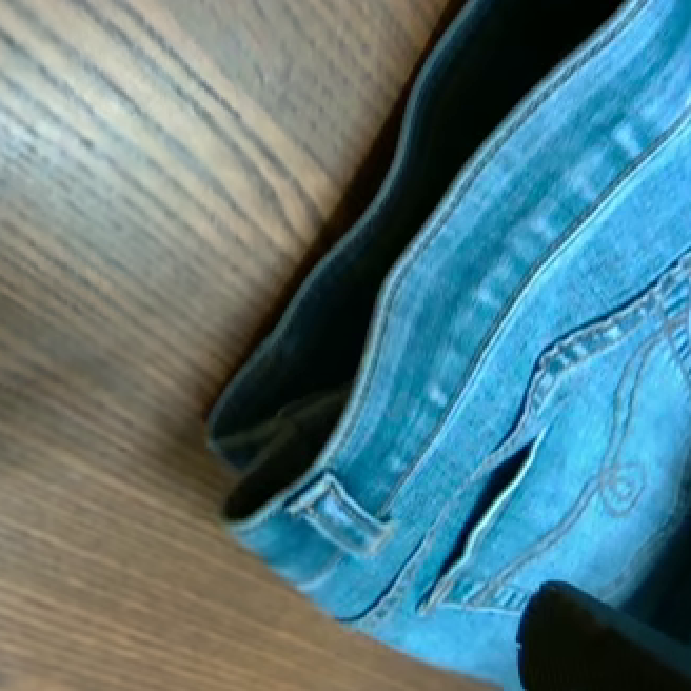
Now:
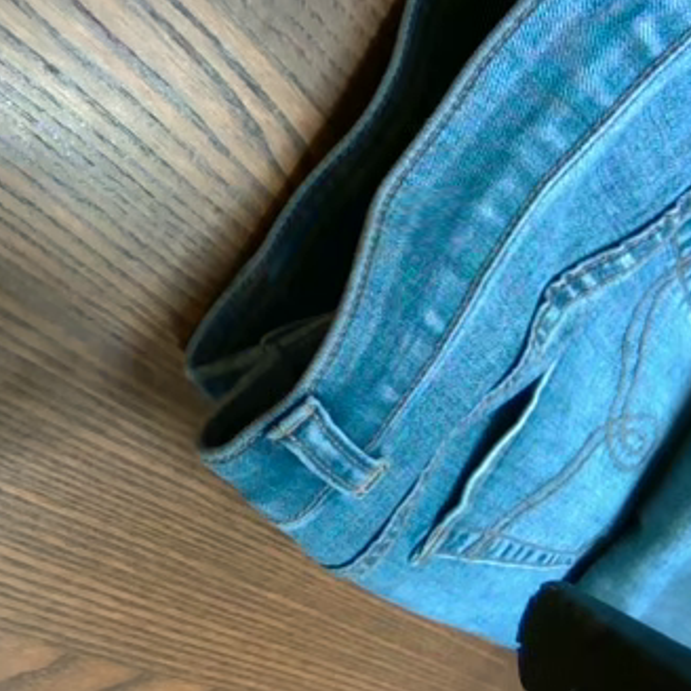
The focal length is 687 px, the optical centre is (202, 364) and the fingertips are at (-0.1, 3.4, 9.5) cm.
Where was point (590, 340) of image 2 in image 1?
[584, 398]
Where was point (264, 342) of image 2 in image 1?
[281, 415]
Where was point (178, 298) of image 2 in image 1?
[198, 352]
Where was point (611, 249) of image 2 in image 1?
[600, 322]
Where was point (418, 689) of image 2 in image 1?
out of view
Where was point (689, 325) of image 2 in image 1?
[678, 379]
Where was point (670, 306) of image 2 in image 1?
[659, 363]
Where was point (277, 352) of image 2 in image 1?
[293, 427]
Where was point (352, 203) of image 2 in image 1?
[363, 284]
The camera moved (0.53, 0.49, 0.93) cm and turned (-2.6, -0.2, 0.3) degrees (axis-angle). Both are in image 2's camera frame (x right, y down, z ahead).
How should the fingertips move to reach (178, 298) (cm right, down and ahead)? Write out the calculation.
In image 1: (198, 352)
Lens distortion: small
Corrected for the turn = (198, 352) rotated by (2.6, 0.2, -0.3) degrees = (200, 321)
Parallax in y = 321 - 298 = 23 px
Pixels from centre = 321 - 364 = -43 px
Depth = (focal length * move down - pixels from centre * move ahead) / parallax = (687 * 0.49 - (-43) * 0.93) / 23 = (336.63 - (-39.99)) / 23 = 376.62 / 23 = 16.4 cm
Right of the camera = (x - centre x) * depth / focal length = (178 - 202) * 16.4 / 687 = -0.6 cm
Down from the camera = (y - centre y) * depth / focal length = (298 - 364) * 16.4 / 687 = -1.6 cm
From the fingertips = (right, down, depth) - fingertips = (-0.6, -1.6, 16.4) - (-0.1, 3.4, 9.5) = (-0.5, -5.0, 6.9) cm
Is that point where the fingertips would close? no
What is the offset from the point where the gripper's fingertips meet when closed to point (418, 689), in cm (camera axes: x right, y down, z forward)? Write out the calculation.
In image 1: out of view, so can't triangulate
Depth by eye ≈ 30.0 cm
Right of the camera = (x - centre x) * depth / focal length = (418 - 202) * 30.0 / 687 = 9.4 cm
Down from the camera = (y - centre y) * depth / focal length = (689 - 364) * 30.0 / 687 = 14.2 cm
From the fingertips = (right, down, depth) - fingertips = (9.4, 14.2, 30.0) - (-0.1, 3.4, 9.5) = (9.5, 10.8, 20.5) cm
Is that point where the fingertips would close? no
